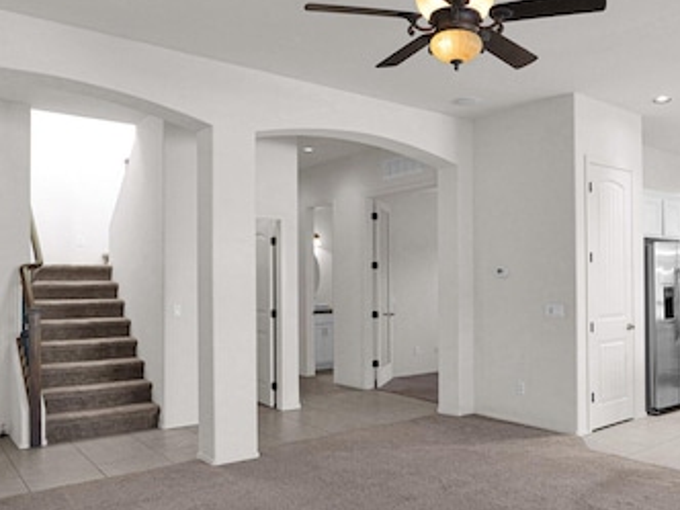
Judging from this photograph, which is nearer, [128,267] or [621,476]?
[621,476]

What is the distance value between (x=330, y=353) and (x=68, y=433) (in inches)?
188

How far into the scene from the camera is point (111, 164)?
9.65 metres

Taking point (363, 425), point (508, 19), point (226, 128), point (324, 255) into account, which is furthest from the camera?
point (324, 255)

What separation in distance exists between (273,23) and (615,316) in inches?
154

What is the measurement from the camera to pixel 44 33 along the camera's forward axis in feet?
14.8

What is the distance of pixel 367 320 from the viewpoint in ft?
27.4

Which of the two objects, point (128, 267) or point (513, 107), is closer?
point (513, 107)

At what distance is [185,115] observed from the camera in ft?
16.5

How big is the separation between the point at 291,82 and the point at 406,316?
4831 millimetres

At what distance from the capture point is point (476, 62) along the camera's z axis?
15.8ft

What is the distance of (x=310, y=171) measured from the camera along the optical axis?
990 centimetres

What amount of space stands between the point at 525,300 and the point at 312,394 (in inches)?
127

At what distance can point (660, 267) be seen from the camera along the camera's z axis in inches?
241

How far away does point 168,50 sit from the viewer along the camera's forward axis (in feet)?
16.2

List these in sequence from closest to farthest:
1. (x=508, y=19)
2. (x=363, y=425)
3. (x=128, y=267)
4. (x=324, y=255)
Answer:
(x=508, y=19) < (x=363, y=425) < (x=128, y=267) < (x=324, y=255)

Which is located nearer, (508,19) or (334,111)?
(508,19)

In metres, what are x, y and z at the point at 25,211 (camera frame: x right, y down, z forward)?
(-2.90, -0.39, 6.81)

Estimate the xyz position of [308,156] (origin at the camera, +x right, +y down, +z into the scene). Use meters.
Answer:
(-0.38, -1.34, 9.18)

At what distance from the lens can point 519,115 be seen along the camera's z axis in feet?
19.7

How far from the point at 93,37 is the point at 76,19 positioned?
204 millimetres

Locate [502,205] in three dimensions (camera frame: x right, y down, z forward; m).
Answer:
(1.60, -0.48, 6.17)

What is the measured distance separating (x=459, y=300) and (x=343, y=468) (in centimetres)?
224
